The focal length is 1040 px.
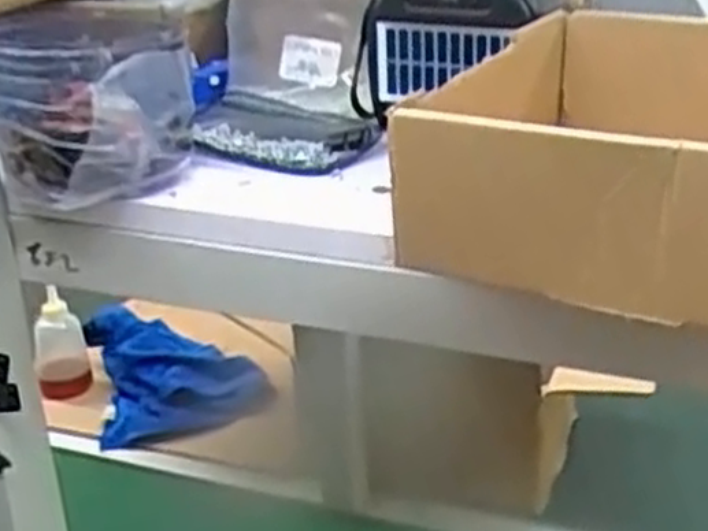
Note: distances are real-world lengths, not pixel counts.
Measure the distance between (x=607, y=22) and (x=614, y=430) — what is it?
32.10 inches

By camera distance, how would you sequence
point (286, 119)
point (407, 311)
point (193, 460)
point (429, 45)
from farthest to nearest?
point (193, 460) → point (286, 119) → point (429, 45) → point (407, 311)

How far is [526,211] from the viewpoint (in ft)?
1.306

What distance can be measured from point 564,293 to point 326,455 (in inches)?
33.32

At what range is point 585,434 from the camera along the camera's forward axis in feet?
4.182

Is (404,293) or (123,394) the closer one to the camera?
(404,293)

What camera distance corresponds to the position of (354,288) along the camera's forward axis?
52.9 cm

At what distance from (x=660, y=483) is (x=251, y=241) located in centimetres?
83.1

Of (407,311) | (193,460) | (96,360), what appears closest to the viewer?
(407,311)

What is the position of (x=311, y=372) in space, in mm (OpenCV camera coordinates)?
(-49, 126, 1231)

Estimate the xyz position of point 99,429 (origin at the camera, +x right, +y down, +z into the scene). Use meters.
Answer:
(-0.319, 0.206, 1.351)

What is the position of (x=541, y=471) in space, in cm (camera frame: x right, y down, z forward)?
(20.3, 22.4, 111.9)

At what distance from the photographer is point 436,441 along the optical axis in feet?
3.766

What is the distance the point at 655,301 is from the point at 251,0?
0.439 metres

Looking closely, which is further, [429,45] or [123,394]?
[123,394]

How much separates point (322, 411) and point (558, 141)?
89.0 centimetres

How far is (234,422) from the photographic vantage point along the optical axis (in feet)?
4.378

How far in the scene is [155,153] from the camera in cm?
57.3

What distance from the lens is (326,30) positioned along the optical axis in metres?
0.735

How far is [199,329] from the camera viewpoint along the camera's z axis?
4.864 feet

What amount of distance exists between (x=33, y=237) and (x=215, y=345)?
2.912 feet

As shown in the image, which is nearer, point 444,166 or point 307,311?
point 444,166

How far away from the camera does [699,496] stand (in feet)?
3.902
